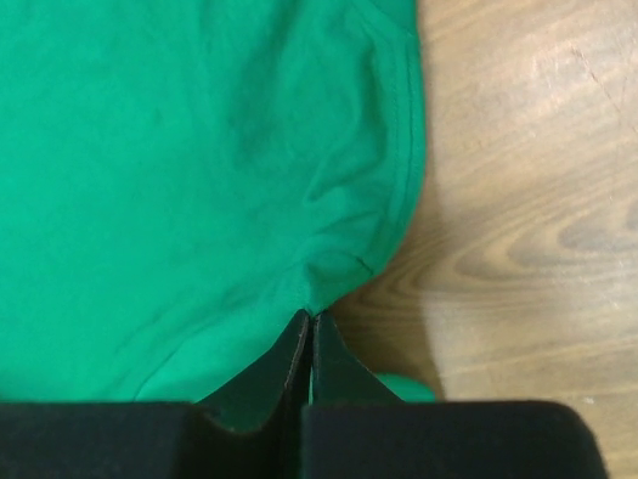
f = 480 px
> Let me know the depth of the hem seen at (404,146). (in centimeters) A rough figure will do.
~20cm.
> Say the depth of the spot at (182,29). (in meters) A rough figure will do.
~0.23m.
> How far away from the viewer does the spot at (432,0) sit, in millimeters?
~189mm.
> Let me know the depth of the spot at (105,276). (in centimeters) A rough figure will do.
~27cm.
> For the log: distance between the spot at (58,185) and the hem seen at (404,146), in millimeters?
~200mm.
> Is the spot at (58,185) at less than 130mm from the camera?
No.
